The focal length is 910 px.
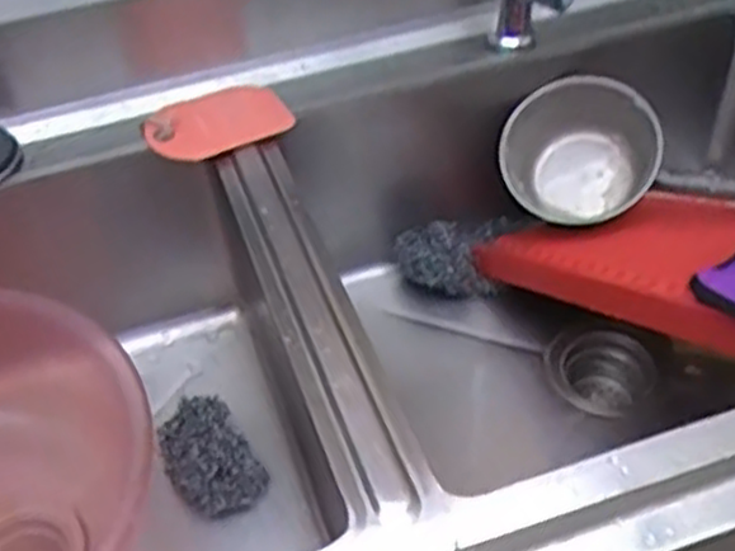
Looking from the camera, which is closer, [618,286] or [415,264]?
[618,286]

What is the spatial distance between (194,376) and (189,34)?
31.4 centimetres

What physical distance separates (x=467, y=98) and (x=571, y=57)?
0.344 feet

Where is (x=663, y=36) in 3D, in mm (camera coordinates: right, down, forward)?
(289, -234, 897)

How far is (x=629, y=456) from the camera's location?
20.89 inches

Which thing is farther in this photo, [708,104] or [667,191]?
[708,104]

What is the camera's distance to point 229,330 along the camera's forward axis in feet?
2.925

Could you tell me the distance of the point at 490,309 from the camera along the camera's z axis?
91.7cm

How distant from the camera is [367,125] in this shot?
83.0 centimetres

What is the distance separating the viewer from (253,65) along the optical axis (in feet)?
2.660

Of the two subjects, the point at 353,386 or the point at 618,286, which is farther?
the point at 618,286

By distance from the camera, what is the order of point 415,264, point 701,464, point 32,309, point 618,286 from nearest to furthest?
point 701,464 → point 618,286 → point 32,309 → point 415,264

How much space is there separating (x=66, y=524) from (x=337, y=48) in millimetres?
490

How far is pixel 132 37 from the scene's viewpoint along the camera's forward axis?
753mm

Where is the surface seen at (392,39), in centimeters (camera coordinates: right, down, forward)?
(2.4, -22.3, 86.4)

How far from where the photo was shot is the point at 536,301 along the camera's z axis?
2.959ft

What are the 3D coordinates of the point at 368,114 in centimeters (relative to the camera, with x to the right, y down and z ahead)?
(0.1, -14.4, 82.0)

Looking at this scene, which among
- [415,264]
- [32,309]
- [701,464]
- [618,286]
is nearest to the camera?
[701,464]

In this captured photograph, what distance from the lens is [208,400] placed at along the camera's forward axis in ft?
2.641

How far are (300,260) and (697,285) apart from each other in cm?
28.3

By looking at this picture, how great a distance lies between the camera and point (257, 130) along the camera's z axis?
0.750 metres

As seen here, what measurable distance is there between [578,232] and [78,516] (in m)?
0.510

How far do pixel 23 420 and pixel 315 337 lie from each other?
1.218 feet
